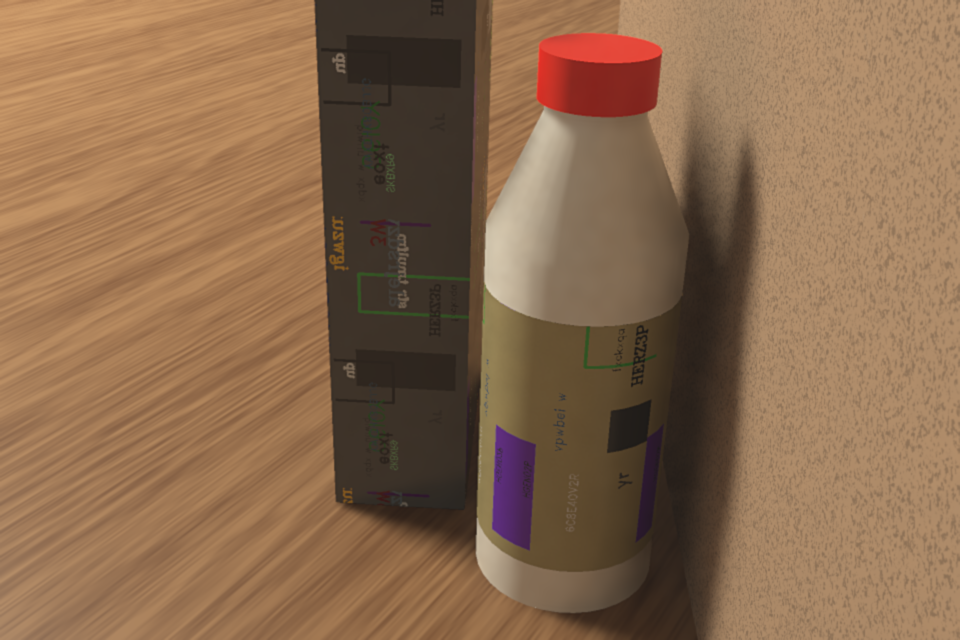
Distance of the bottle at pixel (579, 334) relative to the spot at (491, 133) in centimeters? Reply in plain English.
It comes to 45.2 cm.

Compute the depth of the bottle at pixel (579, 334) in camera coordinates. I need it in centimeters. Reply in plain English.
Looks like 27.7 cm.

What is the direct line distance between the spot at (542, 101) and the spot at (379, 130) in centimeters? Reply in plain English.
Looks like 5.3 cm.

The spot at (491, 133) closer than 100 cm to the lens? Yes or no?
yes

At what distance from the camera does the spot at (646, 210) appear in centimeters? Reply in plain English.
Approximately 27.1 cm.

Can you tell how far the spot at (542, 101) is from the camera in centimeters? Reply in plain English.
The camera is 27.1 cm from the spot at (542, 101).

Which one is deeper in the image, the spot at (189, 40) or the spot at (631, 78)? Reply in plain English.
The spot at (189, 40) is further.

